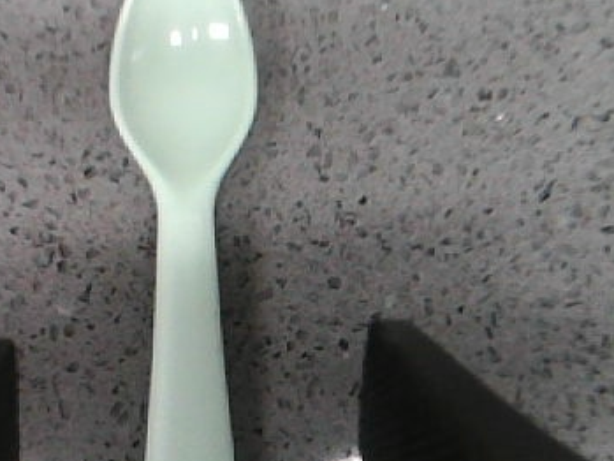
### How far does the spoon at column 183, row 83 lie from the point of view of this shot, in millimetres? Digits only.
195

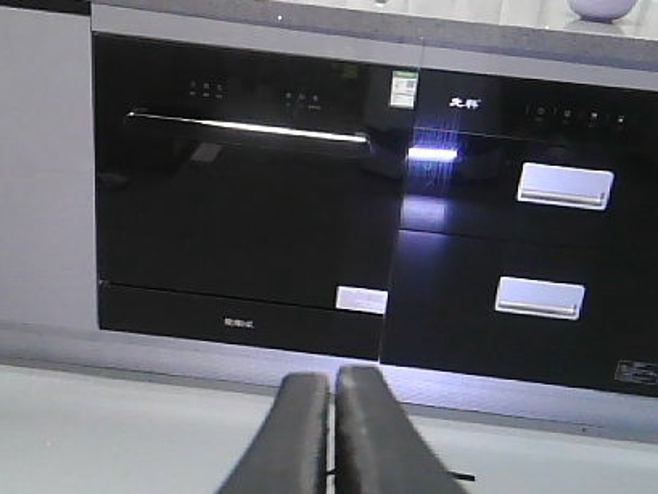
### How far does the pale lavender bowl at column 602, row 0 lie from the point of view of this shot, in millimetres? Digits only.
1426

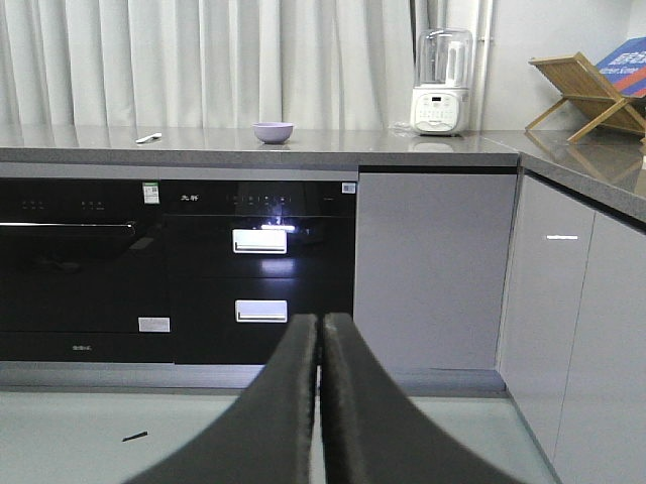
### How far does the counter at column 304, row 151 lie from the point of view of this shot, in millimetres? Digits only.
1439

